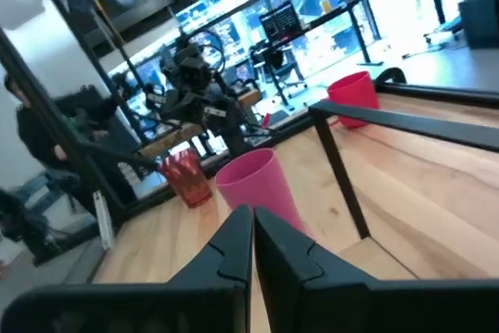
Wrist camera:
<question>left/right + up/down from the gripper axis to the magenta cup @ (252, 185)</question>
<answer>right: 1.3 centimeters; down: 7.1 centimeters</answer>
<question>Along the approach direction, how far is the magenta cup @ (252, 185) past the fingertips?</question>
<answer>roughly 18.8 centimeters</answer>
